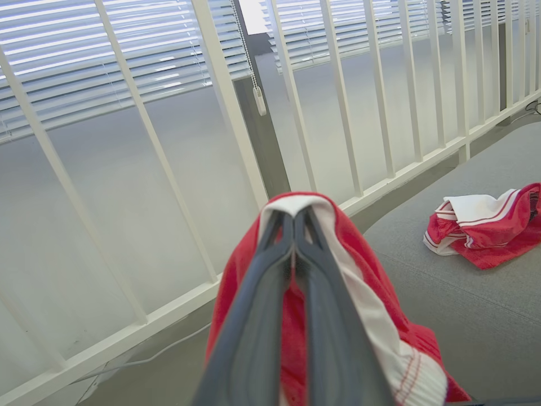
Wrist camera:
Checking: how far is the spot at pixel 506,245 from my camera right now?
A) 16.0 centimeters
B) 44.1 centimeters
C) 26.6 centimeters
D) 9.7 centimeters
B) 44.1 centimeters
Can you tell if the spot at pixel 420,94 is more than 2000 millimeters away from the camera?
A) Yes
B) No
B) No
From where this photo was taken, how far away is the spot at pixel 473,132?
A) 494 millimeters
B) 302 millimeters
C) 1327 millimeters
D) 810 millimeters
C) 1327 millimeters
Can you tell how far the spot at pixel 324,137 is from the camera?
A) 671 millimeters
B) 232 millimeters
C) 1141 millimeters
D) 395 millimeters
C) 1141 millimeters
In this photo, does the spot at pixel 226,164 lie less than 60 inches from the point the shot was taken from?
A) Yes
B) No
A) Yes
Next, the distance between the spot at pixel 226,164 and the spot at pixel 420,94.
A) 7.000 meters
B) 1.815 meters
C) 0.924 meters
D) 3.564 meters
C) 0.924 meters
